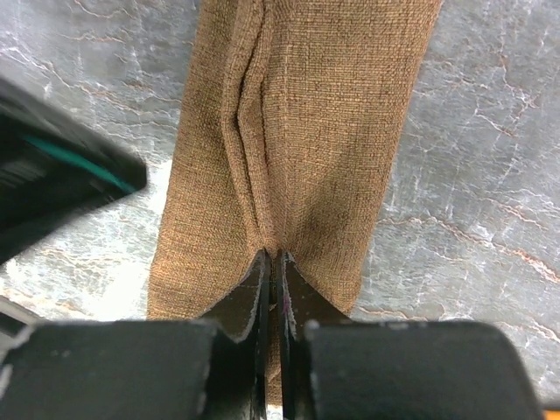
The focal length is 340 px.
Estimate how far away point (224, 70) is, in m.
0.133
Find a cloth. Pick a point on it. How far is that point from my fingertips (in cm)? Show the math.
Where the fingertips would meet: at (274, 258), depth ≈ 14.9 cm
Cloth: at (298, 89), depth ≈ 13.4 cm
Ahead = object depth − fingertip depth = 13.4 − 14.9 = -1.5 cm
Right of the fingertips ≈ 1.0 cm
Down from the fingertips ≈ -6.8 cm
Distance = √(ahead² + right² + down²) = √((-1.5)² + 1.0² + (-6.8)²) = 7.0 cm
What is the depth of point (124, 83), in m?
0.147
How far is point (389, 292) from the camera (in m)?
0.165
